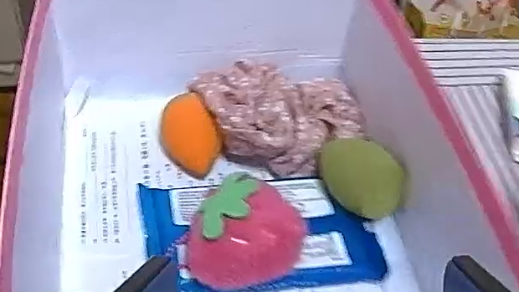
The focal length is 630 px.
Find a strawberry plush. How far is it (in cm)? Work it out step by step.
Location: (244, 238)
Endpoints: (201, 281), (283, 199)
Apparent span = √((283 - 201)² + (281 - 199)²) = 116 px
True span ≈ 5.8 cm
Depth = focal length · true span / apparent span = 630 · 5.8 / 116 = 31.5 cm
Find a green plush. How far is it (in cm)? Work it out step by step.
Location: (361, 174)
Endpoints: (327, 144), (396, 209)
Apparent span = √((396 - 327)² + (209 - 144)²) = 95 px
True span ≈ 5.4 cm
Depth = focal length · true span / apparent span = 630 · 5.4 / 95 = 35.8 cm
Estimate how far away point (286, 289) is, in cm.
33.4
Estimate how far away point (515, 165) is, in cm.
42.7
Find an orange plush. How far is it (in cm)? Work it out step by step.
Location: (188, 132)
Endpoints: (168, 102), (210, 168)
Apparent span = √((210 - 168)² + (168 - 102)²) = 78 px
True span ≈ 4.8 cm
Depth = focal length · true span / apparent span = 630 · 4.8 / 78 = 38.8 cm
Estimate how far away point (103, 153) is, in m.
0.392
